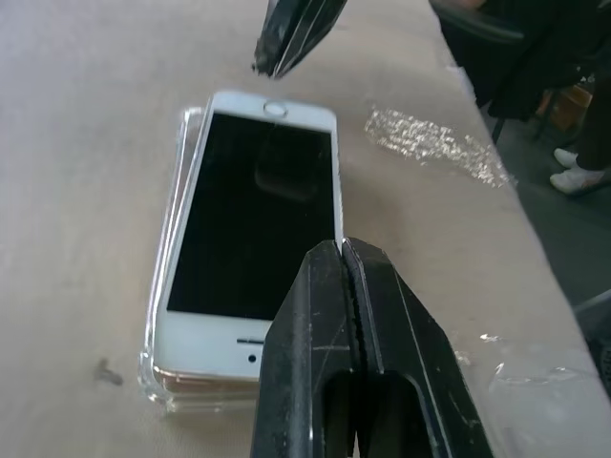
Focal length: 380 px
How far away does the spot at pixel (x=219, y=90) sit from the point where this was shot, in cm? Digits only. 19
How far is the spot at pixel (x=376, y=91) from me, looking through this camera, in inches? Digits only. 10
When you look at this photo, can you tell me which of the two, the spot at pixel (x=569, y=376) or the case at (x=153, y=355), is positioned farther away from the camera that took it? spot at pixel (x=569, y=376)
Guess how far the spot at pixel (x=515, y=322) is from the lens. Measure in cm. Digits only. 15
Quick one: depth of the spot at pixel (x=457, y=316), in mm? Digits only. 147
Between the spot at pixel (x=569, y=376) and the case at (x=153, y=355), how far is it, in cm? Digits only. 15
